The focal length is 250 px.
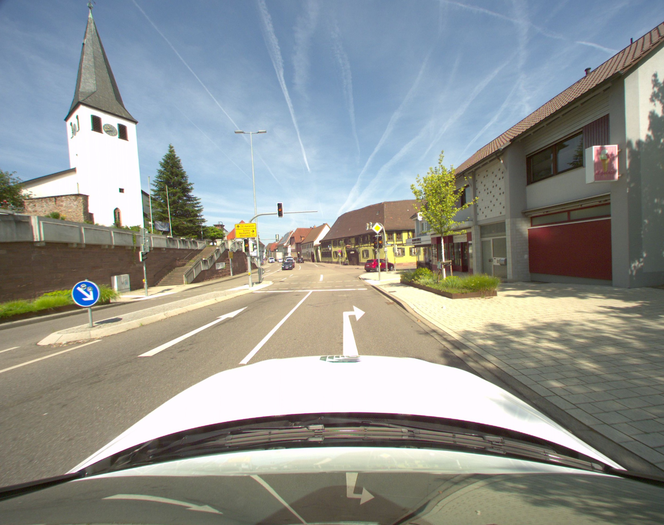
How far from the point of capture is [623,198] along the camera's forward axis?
303 inches

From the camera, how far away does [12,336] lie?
6794 mm

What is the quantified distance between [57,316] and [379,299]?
12.7 meters

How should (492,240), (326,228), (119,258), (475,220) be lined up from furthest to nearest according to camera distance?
1. (326,228)
2. (119,258)
3. (475,220)
4. (492,240)

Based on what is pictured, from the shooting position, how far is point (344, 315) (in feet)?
23.1

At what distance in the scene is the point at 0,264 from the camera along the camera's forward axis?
11120 millimetres

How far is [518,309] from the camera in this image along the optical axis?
6.30m

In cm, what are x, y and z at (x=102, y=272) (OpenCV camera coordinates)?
(-1614, 79, 1715)

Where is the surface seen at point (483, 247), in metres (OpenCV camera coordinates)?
(8.03, -0.75, 13.62)

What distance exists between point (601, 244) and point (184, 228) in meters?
42.6

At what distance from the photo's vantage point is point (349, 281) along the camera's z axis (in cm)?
1926

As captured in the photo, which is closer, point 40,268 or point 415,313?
point 415,313

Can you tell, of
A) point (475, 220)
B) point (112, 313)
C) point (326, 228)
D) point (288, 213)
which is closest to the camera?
point (112, 313)

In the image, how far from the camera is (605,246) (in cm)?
771

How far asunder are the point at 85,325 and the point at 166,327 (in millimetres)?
3253

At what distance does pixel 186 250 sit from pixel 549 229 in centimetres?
3325

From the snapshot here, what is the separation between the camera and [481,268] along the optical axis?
1389 centimetres

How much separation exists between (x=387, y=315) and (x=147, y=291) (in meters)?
20.4

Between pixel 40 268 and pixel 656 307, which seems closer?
pixel 656 307

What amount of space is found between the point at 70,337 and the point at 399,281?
45.2 ft

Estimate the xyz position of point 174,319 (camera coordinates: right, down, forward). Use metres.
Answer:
(-4.77, 1.69, 7.29)

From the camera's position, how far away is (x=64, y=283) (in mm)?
14192

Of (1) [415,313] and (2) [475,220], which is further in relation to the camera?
(2) [475,220]
